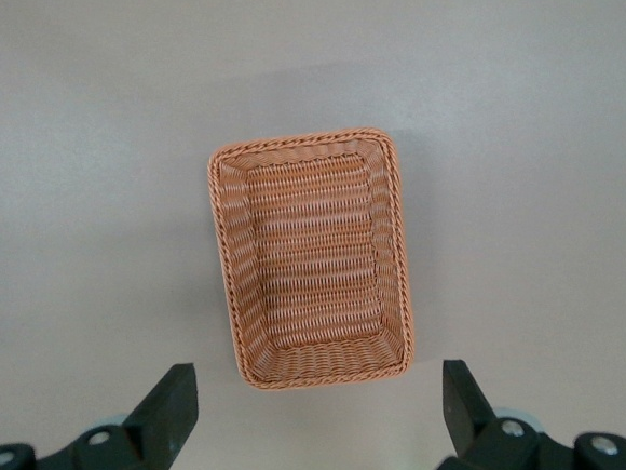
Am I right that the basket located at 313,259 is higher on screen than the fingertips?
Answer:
Yes.
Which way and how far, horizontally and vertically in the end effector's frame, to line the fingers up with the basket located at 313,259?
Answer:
3.5 cm left / 5.4 cm down.
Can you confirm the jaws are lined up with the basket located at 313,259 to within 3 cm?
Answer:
No.
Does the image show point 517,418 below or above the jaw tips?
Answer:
Below.
